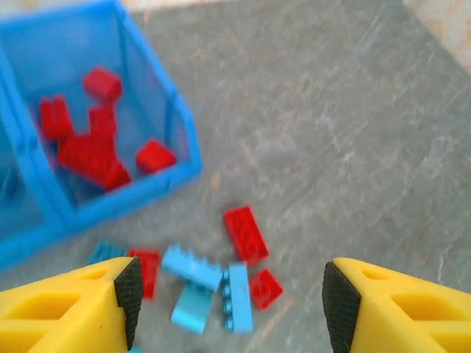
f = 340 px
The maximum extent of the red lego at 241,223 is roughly 6.4 cm.
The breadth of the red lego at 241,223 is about 3.5 cm.
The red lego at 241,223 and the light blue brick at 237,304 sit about 9.0 cm from each other.
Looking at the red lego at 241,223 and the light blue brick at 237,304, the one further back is the red lego.
